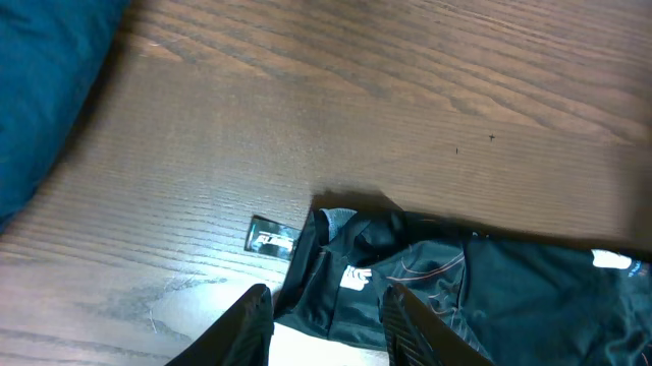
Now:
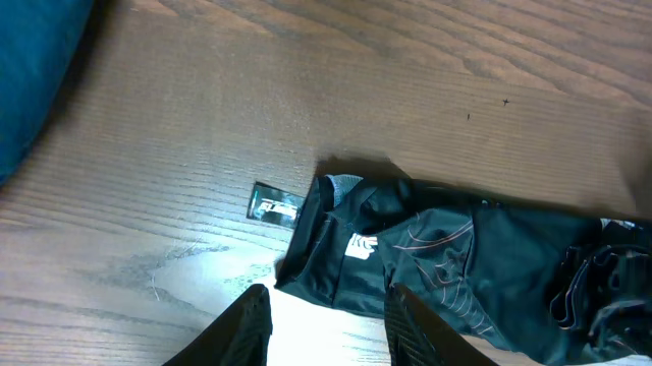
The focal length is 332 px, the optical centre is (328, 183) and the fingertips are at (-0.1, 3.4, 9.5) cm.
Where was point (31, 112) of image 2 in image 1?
[43, 153]
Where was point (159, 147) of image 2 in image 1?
[161, 183]
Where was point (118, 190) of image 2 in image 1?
[120, 224]
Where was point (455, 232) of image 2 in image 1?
[447, 263]
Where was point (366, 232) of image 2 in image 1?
[360, 265]
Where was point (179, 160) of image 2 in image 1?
[180, 194]
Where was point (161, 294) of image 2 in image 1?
[158, 326]
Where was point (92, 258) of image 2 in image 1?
[92, 291]
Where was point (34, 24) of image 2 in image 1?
[51, 76]
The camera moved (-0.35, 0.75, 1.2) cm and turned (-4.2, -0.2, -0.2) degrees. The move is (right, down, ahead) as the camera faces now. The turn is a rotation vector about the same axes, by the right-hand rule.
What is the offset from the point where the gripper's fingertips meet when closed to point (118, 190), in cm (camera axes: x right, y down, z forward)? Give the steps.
Same point in image 1: (120, 224)
Lens distortion: small
Corrected for the turn = (120, 224) rotated by (4.2, 0.2, 0.2) degrees = (123, 199)
Disparity in y = 199 - 190 = 9 px, too small to triangulate
Depth ≈ 26.9 cm
Right of the camera ≈ -17.2 cm
Down from the camera ≈ 0.6 cm
Offset = (right, down, depth) - fingertips = (-17.2, 0.6, 26.9) - (-0.1, 3.4, 9.5) = (-17.1, -2.8, 17.4) cm
Between the fingers? no
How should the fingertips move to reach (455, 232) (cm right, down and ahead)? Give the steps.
Same point in image 1: (447, 263)
Lens distortion: small
Corrected for the turn = (447, 263) rotated by (4.2, 0.2, 0.2) degrees = (446, 238)
Disparity in x = 446 - 455 = -9 px, too small to triangulate
Depth ≈ 28.2 cm
Right of the camera = (x - centre x) × depth / focal length = (455 - 328) × 28.2 / 332 = 10.8 cm
Down from the camera = (y - centre y) × depth / focal length = (232 - 183) × 28.2 / 332 = 4.2 cm
Offset = (right, down, depth) - fingertips = (10.8, 4.2, 28.2) - (-0.1, 3.4, 9.5) = (10.9, 0.8, 18.7) cm
Between the fingers? no
